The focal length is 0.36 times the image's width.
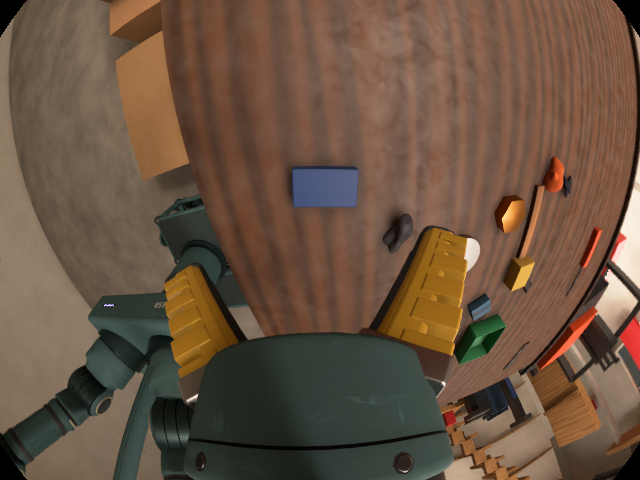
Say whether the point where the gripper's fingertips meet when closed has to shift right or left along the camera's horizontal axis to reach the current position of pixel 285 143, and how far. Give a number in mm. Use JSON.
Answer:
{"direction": "left", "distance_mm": 43}

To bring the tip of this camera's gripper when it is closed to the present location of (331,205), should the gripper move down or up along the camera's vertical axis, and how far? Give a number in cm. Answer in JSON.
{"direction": "up", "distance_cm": 6.4}

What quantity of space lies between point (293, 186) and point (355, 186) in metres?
0.085

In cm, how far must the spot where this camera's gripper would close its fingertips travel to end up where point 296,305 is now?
35.6

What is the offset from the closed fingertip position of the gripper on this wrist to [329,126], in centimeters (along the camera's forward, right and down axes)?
(16.3, 1.7, -16.7)

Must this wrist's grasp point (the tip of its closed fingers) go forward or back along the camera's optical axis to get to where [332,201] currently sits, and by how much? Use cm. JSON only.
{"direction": "forward", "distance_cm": 19.8}

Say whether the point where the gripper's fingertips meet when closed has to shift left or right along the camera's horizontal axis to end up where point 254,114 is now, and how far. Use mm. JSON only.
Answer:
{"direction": "left", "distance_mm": 83}

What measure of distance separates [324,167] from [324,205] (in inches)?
2.11

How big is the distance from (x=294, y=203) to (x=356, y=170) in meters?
0.097

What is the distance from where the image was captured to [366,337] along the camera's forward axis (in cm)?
4.5

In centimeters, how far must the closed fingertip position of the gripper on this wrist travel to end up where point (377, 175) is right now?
24.6

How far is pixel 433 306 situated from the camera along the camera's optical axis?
0.206ft

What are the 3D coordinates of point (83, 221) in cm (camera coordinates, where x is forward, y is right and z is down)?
(116.3, -196.9, -15.4)

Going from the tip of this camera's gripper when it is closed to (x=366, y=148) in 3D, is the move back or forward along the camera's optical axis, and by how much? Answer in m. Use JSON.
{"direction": "forward", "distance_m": 0.180}

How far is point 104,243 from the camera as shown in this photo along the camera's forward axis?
4.211 feet

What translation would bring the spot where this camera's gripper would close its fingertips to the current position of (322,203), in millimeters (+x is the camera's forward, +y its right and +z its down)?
(199, 8, -66)

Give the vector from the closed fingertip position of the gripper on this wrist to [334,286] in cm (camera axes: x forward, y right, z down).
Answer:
(31.0, 3.2, 7.3)

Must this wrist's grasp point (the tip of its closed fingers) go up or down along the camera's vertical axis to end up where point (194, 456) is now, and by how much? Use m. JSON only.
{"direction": "down", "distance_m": 0.026}

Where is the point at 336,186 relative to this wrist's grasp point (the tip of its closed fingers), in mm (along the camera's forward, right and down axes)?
(187, 27, -88)

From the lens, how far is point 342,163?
1.011 feet
